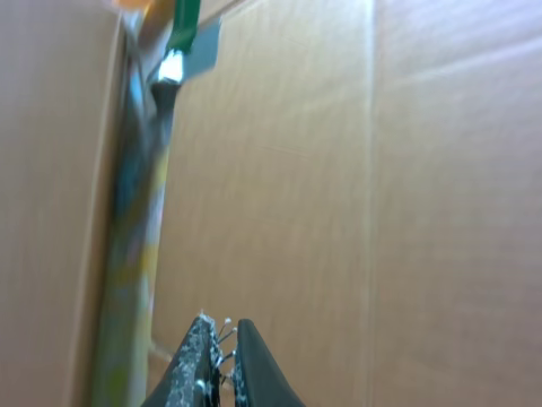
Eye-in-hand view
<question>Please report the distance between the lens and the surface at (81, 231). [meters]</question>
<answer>0.287m</answer>
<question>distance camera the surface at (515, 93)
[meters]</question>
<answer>0.171m</answer>
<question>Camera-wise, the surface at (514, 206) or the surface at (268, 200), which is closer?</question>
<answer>the surface at (514, 206)</answer>
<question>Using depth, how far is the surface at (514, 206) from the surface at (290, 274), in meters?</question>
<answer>0.116m</answer>
